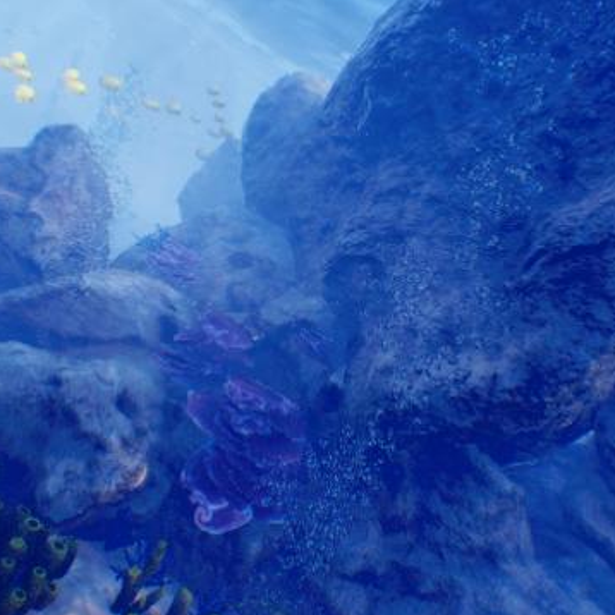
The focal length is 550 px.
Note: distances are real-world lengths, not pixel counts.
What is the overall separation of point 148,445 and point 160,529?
1.19m

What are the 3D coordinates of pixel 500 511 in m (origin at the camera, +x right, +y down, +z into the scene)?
(2.49, 2.55, 7.15)

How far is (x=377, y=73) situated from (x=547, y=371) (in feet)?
20.9

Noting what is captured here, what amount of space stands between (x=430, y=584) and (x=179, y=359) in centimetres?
476

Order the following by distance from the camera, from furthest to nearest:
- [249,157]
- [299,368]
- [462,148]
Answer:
[249,157] → [299,368] → [462,148]

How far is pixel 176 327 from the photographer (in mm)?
9910

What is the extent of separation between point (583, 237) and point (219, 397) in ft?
16.8

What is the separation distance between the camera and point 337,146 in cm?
1082

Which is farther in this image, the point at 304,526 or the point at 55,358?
the point at 304,526

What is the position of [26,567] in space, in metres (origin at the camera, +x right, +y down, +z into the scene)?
(-2.54, 2.34, 5.59)

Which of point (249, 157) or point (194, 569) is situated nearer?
point (194, 569)

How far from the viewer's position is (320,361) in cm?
911

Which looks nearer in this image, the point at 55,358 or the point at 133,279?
the point at 55,358

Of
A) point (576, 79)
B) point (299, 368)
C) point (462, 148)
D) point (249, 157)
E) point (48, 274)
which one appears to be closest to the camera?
point (576, 79)

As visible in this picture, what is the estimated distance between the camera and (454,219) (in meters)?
8.35

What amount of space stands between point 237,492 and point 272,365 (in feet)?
9.89

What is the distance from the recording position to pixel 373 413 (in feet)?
23.1

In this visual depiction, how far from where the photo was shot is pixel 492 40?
26.5ft

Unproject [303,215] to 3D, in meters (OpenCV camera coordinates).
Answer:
(-0.06, -2.04, 11.83)

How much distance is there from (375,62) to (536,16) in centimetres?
307

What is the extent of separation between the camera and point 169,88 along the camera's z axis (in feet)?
131

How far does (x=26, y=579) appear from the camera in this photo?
5264 millimetres

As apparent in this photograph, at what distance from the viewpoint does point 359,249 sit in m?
9.34
